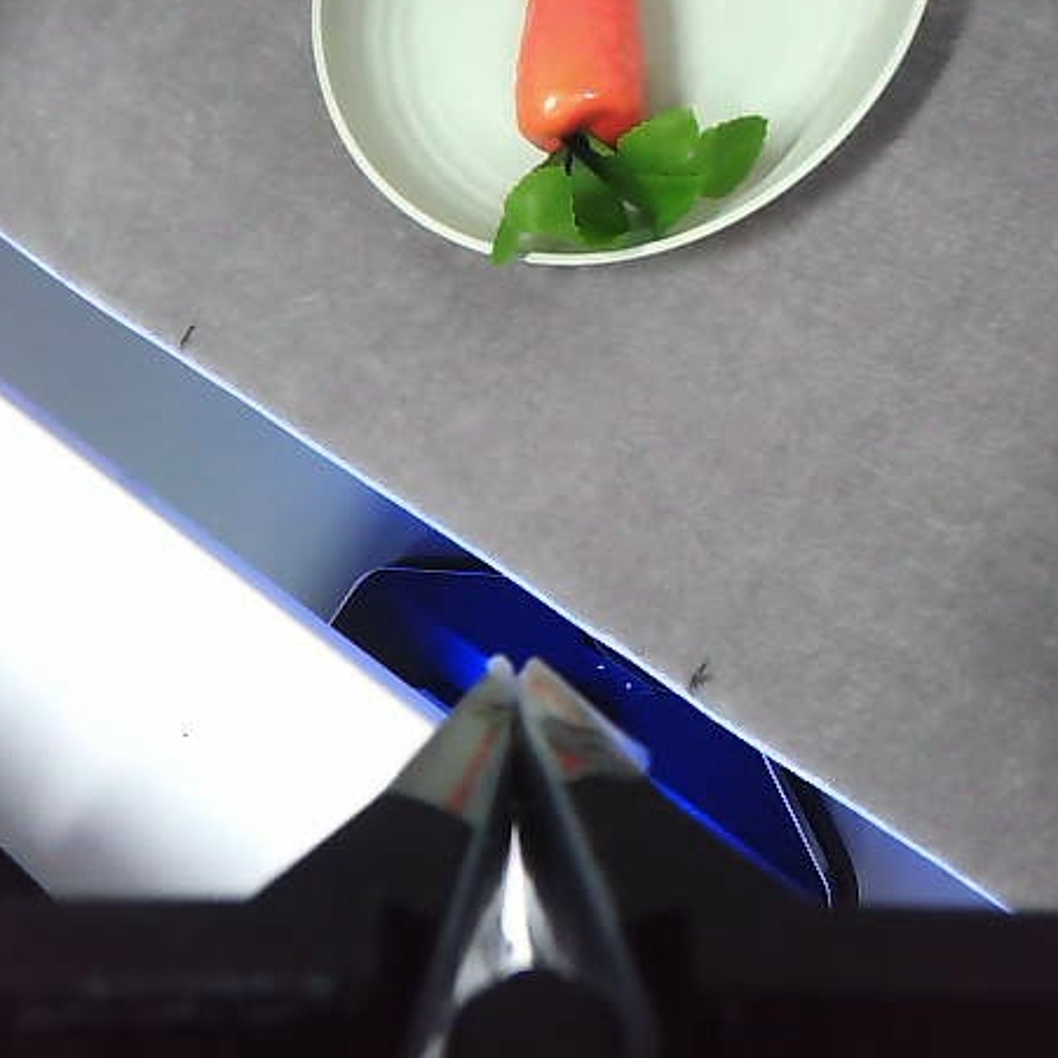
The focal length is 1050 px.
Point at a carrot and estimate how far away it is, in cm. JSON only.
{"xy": [580, 71], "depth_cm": 31.1}
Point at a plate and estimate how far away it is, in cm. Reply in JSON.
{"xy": [789, 26], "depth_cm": 33.4}
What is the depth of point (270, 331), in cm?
37.5
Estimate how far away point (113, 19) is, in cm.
41.4
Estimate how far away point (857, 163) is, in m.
0.326
